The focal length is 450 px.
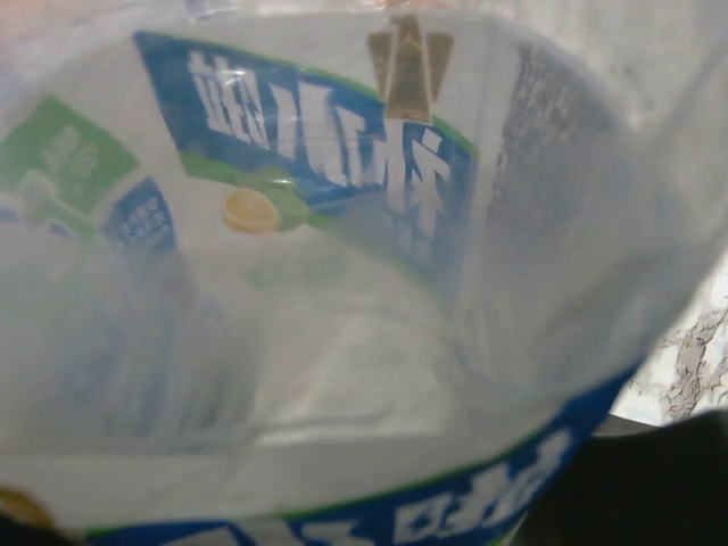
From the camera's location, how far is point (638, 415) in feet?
0.803

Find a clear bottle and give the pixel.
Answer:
[341,284]

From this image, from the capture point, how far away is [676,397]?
9.72 inches

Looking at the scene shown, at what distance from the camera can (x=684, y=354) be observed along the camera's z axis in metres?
0.253

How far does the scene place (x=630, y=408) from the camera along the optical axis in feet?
0.804

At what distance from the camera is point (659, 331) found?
0.840 feet
